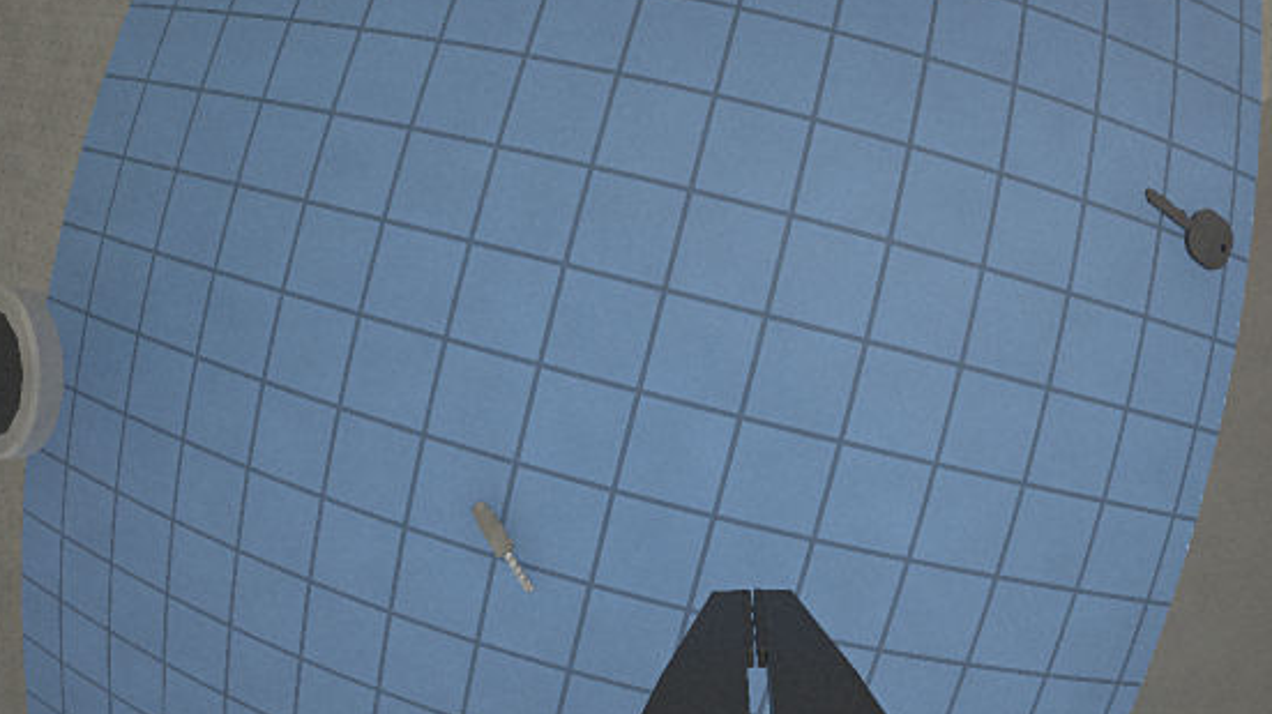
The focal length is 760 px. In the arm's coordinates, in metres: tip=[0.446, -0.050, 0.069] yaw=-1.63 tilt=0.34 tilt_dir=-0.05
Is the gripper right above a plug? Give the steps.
Plug: at (501, 542)
Where the gripper would land: (736, 502)
Gap right in the image ≈ -0.088 m
Gap up in the image ≈ -0.014 m
Image right, in the arm's axes = (cos(yaw), sin(yaw)) = (cos(-1.63), sin(-1.63)) = (-0.059, -0.998)
Image up, in the arm's axes = (-sin(yaw), cos(yaw)) = (0.998, -0.059)
Move = gap right · image right + gap up · image up = -0.088 · (-0.059, -0.998) + (-0.014) · (0.998, -0.059) = (-0.009, 0.089) m
Goal = tip + move = (0.446, -0.050) + (-0.009, 0.089) = (0.437, 0.039) m
Length of the move = √((-0.009)² + 0.089²) = 0.089 m
Lined up (within 0.02 m)? 0.089 ≥ 0.02, so no
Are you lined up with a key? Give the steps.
Key: at (1199, 231)
Where the gripper would land: (736, 502)
Gap right in the image ≈ 0.201 m
Gap up in the image ≈ 0.103 m
Image right, in the arm's axes = (cos(yaw), sin(yaw)) = (cos(-1.63), sin(-1.63)) = (-0.059, -0.998)
Image up, in the arm's axes = (-sin(yaw), cos(yaw)) = (0.998, -0.059)
Move = gap right · image right + gap up · image up = 0.201 · (-0.059, -0.998) + 0.103 · (0.998, -0.059) = (0.091, -0.207) m
Goal = tip + move = (0.446, -0.050) + (0.091, -0.207) = (0.537, -0.257) m
Length of the move = √(0.091² + (-0.207)²) = 0.226 m
Lined up (within 0.02 m)? 0.226 ≥ 0.02, so no
